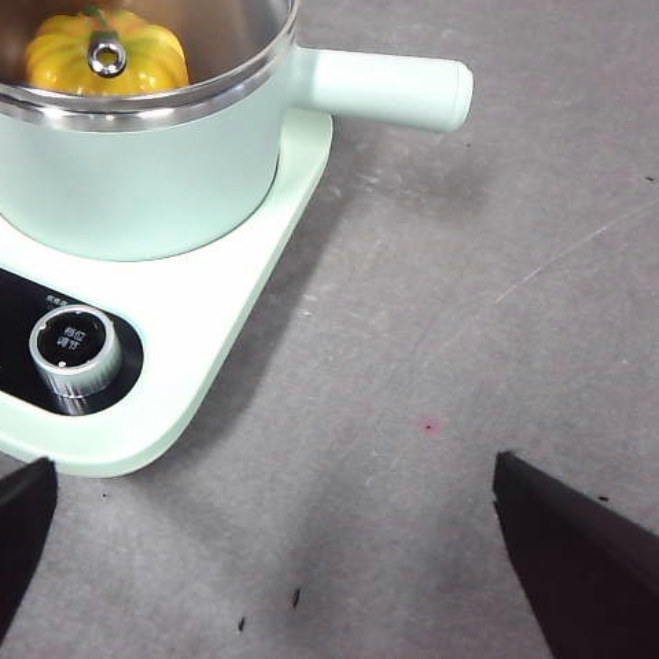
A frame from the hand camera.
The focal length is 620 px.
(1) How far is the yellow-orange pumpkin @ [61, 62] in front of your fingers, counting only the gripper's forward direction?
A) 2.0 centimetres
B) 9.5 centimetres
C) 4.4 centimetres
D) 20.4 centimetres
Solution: D) 20.4 centimetres
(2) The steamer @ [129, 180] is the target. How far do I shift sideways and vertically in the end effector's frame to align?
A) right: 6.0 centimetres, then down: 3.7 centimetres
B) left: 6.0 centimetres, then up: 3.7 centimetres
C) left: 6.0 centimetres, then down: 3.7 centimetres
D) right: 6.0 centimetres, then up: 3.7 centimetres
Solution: B) left: 6.0 centimetres, then up: 3.7 centimetres
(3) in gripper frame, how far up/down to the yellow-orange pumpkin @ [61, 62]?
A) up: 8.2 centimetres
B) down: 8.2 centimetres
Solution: A) up: 8.2 centimetres
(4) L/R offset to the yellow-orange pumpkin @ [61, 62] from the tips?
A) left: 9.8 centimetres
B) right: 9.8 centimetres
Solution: A) left: 9.8 centimetres
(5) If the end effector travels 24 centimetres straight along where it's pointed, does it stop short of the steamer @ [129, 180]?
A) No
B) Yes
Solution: A) No
